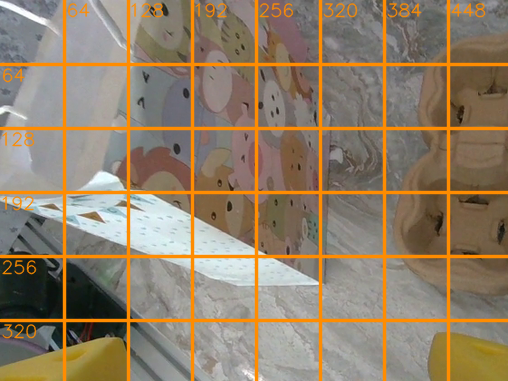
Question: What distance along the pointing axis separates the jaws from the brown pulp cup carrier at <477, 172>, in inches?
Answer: 7.5 inches.

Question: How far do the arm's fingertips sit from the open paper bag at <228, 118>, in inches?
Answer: 7.0 inches.

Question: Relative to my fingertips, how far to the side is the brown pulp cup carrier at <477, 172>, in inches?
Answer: 6.2 inches right.

